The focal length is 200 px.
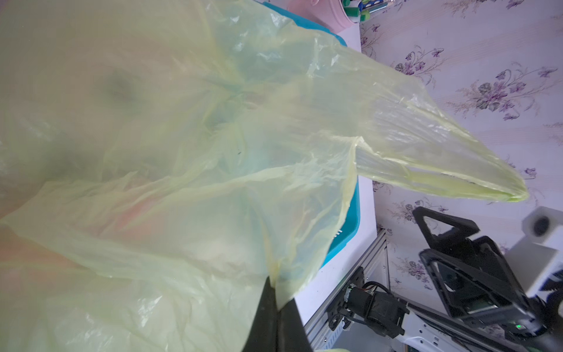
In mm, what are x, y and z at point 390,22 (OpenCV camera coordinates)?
(345, -435, 606)

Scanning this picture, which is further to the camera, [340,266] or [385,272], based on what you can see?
[385,272]

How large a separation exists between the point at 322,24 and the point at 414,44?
40.9 centimetres

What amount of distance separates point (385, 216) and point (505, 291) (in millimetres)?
587

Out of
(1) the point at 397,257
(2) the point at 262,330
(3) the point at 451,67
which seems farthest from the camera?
(1) the point at 397,257

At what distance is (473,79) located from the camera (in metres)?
0.517

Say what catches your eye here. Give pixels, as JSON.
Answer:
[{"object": "bag", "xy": [213, 152]}]

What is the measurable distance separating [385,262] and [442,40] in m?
0.733

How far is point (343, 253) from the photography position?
588 mm

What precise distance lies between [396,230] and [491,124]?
42.6 cm

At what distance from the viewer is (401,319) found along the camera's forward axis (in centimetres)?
48.4

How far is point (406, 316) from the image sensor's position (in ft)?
1.598

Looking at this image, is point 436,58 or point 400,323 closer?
point 400,323

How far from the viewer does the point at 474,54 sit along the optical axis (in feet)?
1.652

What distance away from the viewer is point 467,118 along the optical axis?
0.545m

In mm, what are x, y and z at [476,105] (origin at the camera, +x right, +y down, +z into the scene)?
(530, -170, 525)

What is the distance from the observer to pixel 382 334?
0.490m

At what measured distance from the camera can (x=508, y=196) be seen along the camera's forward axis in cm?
15.1
